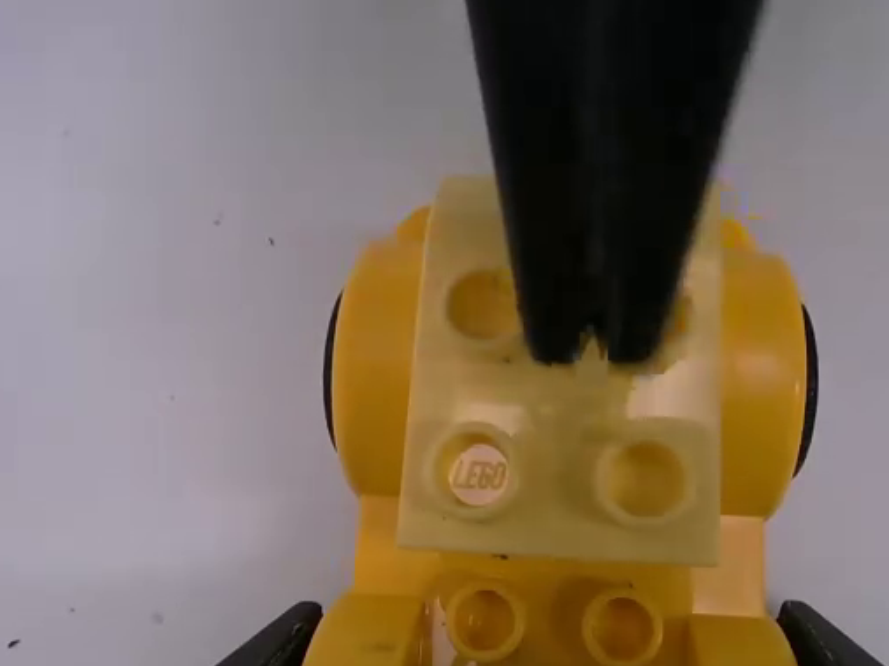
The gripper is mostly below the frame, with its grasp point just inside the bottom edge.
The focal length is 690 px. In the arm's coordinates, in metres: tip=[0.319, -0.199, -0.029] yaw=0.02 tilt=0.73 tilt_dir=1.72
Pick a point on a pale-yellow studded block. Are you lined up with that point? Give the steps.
Pale-yellow studded block: at (559, 478)
Where the gripper would land if lowered vertically: (542, 643)
Gap right in the picture ≈ 0.005 m
Gap up in the picture ≈ 0.018 m
Picture right, in the arm's axes = (cos(yaw), sin(yaw)) = (cos(0.02), sin(0.02)) = (1.000, 0.020)
Picture up, in the arm's axes = (-sin(yaw), cos(yaw)) = (-0.020, 1.000)
Move = gap right × picture right + gap up × picture up = 0.005 × (1.000, 0.020) + 0.018 × (-0.020, 1.000) = (0.005, 0.018) m
Target = tip + move = (0.319, -0.199) + (0.005, 0.018) = (0.324, -0.181) m
Distance to move = √(0.005² + 0.018²) = 0.019 m
Lined up (within 0.02 m)? 0.019 < 0.02, so yes
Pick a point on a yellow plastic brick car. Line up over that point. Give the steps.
Yellow plastic brick car: at (378, 380)
Where the gripper would land if lowered vertically: (542, 643)
Gap right in the picture ≈ -0.015 m
Gap up in the picture ≈ 0.030 m
Picture right, in the arm's axes = (cos(yaw), sin(yaw)) = (cos(0.02), sin(0.02)) = (1.000, 0.020)
Picture up, in the arm's axes = (-sin(yaw), cos(yaw)) = (-0.020, 1.000)
Move = gap right × picture right + gap up × picture up = -0.015 × (1.000, 0.020) + 0.030 × (-0.020, 1.000) = (-0.016, 0.030) m
Target = tip + move = (0.319, -0.199) + (-0.016, 0.030) = (0.303, -0.169) m
Distance to move = √((-0.016)² + 0.030²) = 0.034 m
Lined up before the move (within 0.02 m)? 0.034 ≥ 0.02, so no
